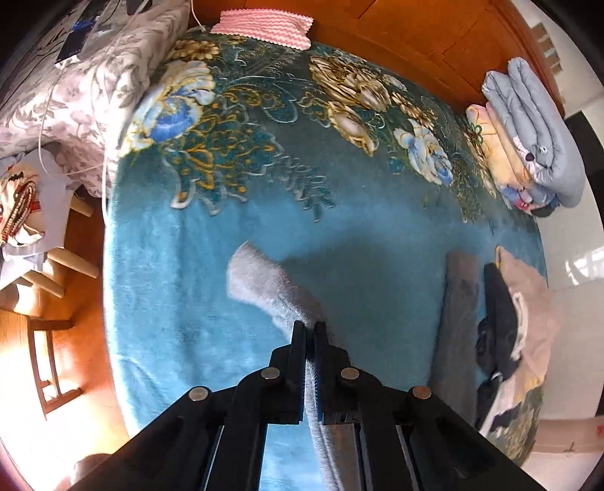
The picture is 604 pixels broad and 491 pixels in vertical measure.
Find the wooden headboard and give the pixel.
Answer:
(415, 34)

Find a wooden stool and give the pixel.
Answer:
(45, 363)

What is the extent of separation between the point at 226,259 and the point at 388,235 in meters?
0.232

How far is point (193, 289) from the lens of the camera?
213 mm

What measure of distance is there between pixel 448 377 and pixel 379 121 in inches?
20.29

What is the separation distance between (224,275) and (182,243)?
0.056m

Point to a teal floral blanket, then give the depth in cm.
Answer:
(181, 302), 20.6 cm

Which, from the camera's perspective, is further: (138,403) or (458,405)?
(458,405)

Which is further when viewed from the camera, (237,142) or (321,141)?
(321,141)

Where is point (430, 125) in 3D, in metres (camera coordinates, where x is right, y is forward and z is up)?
(0.348, 0.495, 0.387)

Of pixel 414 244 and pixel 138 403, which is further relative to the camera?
pixel 414 244

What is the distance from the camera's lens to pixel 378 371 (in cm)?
27.3

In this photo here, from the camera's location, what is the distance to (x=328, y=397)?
71 mm

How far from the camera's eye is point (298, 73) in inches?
13.60

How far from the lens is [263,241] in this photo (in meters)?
0.254

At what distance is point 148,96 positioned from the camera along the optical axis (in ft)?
0.737

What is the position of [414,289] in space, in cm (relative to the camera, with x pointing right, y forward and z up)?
(16.7, 32.9, -4.0)

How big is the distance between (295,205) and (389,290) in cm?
17.1

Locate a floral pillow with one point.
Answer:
(75, 86)

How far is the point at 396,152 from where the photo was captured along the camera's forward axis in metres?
0.394

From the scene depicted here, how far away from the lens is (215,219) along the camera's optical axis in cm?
23.6
